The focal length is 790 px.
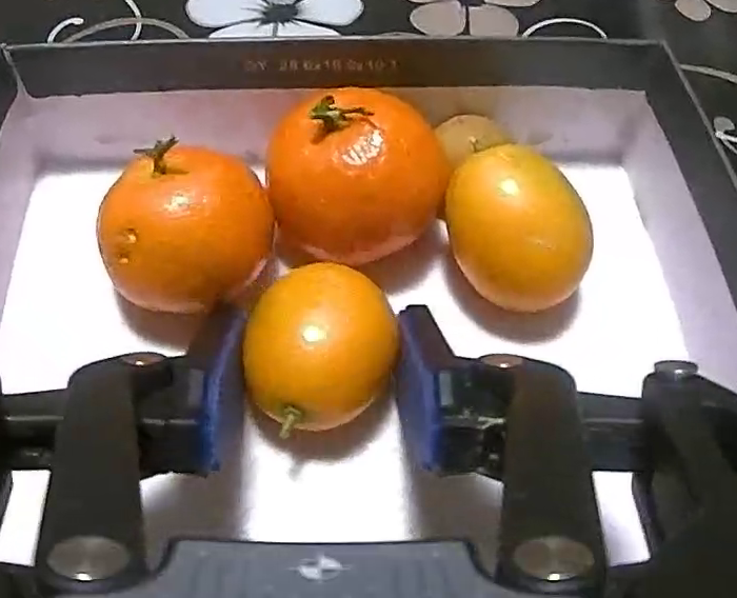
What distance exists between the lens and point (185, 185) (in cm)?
16.1

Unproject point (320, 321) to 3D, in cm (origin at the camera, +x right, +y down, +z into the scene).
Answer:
(-0.9, 0.4, 14.5)

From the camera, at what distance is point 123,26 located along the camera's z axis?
0.243 meters

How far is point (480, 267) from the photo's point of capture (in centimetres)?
17.3

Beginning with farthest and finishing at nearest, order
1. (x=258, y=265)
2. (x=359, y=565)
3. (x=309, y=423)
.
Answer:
(x=258, y=265)
(x=309, y=423)
(x=359, y=565)

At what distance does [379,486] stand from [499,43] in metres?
0.109

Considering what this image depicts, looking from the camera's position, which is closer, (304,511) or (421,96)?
(304,511)

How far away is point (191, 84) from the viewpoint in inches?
7.32

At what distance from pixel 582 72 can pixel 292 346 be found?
0.109m

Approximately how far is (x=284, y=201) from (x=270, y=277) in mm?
23

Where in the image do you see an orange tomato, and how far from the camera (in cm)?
(320, 346), 14.3 cm

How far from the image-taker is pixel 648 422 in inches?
3.79

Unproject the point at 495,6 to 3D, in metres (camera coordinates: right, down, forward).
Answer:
(0.046, -0.103, 0.265)

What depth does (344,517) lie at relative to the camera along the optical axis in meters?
0.162

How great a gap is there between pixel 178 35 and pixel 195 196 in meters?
0.108

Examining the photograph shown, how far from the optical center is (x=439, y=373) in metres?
0.123

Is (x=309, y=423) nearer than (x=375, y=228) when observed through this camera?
Yes

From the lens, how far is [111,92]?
0.607 feet
